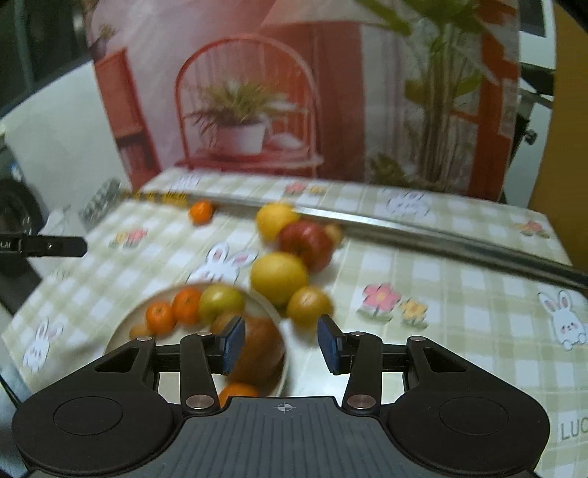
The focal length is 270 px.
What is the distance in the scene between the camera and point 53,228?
3.010 ft

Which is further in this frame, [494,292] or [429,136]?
[429,136]

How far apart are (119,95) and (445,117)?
0.926 metres

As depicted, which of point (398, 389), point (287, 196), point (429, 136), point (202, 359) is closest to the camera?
point (202, 359)

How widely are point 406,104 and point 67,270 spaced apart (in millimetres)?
777

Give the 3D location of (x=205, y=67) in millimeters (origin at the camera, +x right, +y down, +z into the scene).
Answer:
(-193, -485, 563)

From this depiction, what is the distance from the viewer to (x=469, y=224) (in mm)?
357

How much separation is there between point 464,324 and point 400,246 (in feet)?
0.450

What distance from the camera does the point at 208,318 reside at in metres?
0.255

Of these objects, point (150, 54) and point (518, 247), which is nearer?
point (518, 247)

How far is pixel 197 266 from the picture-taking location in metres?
0.362

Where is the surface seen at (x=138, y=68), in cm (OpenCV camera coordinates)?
(-42.1, -55.7, 58.5)

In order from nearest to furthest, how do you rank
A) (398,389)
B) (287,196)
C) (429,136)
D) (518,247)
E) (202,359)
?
(202,359)
(398,389)
(518,247)
(287,196)
(429,136)

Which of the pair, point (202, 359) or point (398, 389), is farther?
point (398, 389)

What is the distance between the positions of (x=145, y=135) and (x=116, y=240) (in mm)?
494

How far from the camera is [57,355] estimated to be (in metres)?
0.266

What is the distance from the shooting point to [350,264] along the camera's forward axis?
0.331m

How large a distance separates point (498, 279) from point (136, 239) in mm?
557

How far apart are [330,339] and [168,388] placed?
0.651ft

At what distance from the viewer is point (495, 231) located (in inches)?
13.21

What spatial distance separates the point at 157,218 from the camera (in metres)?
0.476

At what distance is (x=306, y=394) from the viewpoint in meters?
0.219

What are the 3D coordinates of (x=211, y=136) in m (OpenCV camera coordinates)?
(-0.198, -0.343, 0.708)
